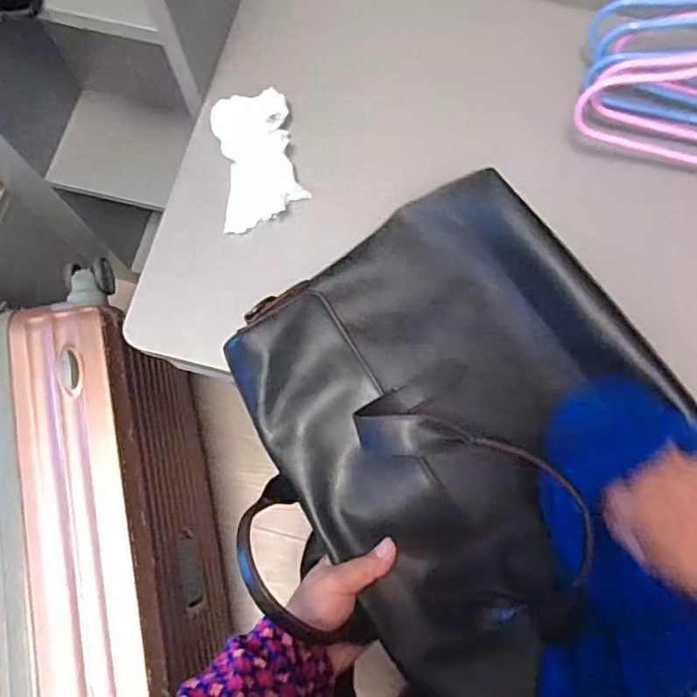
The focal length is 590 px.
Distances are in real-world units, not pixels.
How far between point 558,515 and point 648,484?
75mm

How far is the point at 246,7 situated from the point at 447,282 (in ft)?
1.29

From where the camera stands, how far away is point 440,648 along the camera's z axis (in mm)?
460

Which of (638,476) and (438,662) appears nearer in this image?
(638,476)

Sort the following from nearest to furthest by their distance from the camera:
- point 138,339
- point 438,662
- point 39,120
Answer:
point 438,662 < point 138,339 < point 39,120

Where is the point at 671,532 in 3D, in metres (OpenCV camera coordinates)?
(0.216, 0.124, 0.396)

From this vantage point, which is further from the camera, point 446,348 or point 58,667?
point 58,667

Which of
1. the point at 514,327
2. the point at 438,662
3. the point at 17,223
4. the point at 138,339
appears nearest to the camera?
the point at 438,662

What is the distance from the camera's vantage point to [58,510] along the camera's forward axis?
77.5 cm

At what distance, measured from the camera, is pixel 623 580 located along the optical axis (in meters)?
0.44

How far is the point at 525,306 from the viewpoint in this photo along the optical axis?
1.642ft

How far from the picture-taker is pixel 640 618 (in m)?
0.44

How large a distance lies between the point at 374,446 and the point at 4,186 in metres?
0.87

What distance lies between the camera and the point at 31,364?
2.676 feet

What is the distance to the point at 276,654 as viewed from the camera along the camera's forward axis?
41.7 cm

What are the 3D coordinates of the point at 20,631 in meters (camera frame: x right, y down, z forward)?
(-0.414, 0.358, 0.746)

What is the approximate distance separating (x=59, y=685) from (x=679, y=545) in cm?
73.7

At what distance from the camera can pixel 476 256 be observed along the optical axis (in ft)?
1.66

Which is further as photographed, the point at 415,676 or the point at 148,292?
the point at 148,292

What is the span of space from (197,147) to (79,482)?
46.5cm

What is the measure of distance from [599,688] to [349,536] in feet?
0.70

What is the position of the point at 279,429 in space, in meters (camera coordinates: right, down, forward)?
(-0.058, 0.069, 0.501)

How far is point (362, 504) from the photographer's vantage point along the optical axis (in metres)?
0.49
